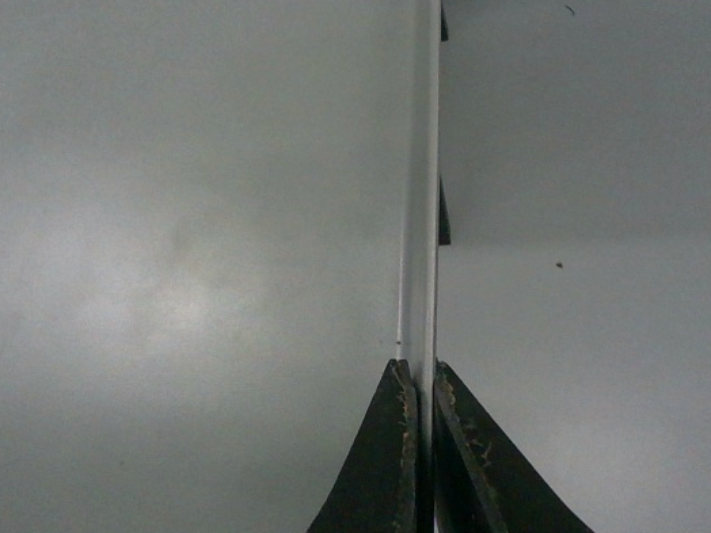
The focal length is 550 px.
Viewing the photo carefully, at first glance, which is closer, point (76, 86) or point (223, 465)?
point (223, 465)

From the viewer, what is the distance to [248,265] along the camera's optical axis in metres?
0.125

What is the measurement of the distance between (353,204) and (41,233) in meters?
0.089

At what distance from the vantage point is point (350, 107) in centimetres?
13.2

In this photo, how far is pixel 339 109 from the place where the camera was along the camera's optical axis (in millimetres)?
134

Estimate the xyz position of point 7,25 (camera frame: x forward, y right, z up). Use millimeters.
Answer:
(189, -122, 85)

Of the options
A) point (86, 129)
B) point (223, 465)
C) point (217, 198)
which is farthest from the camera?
point (86, 129)

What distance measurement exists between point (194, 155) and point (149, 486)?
0.080m

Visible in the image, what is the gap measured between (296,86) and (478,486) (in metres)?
0.109

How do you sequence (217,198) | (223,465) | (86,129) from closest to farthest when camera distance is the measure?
(223,465) < (217,198) < (86,129)

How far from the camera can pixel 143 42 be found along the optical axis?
163 millimetres

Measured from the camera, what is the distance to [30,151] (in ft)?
0.529

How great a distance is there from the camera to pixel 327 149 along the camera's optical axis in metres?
0.130

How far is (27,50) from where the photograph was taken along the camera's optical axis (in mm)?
180

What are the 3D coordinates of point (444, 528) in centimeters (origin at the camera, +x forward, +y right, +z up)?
(8.3, 1.4, -4.0)

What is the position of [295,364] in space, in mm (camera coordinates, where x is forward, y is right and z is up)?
(113, -12, -20)

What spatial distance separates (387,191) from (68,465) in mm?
94

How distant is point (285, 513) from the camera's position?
0.104 metres

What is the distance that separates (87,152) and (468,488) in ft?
0.450

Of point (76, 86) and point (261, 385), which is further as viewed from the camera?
point (76, 86)

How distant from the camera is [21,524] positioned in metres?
0.123

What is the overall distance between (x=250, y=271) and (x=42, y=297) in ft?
0.194
